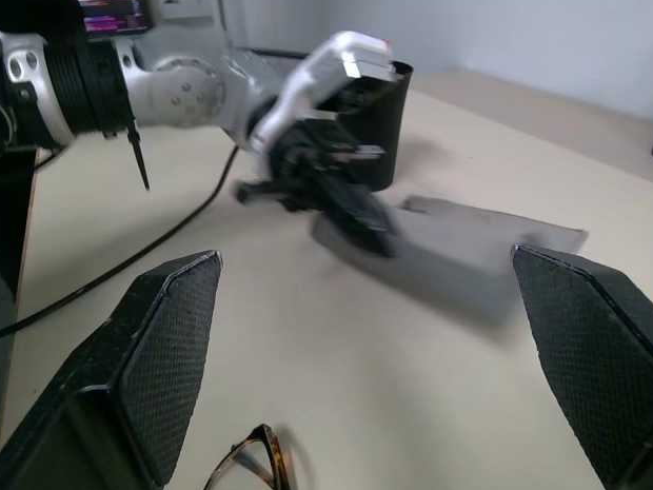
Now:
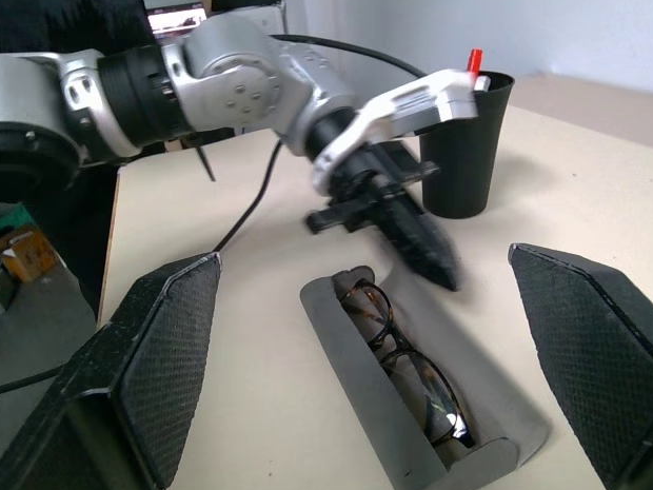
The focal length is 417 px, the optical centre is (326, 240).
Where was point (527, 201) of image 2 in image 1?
[432, 178]
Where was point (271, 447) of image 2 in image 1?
hidden
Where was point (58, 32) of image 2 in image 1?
out of view
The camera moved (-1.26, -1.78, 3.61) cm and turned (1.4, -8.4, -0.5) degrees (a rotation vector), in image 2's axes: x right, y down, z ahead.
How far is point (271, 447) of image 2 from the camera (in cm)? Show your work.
Match in image 1: hidden, so can't triangulate
Estimated depth ≈ 21.4 cm
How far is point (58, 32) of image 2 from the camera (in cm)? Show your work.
Match in image 1: out of view, so can't triangulate
Estimated depth ≈ 64.5 cm
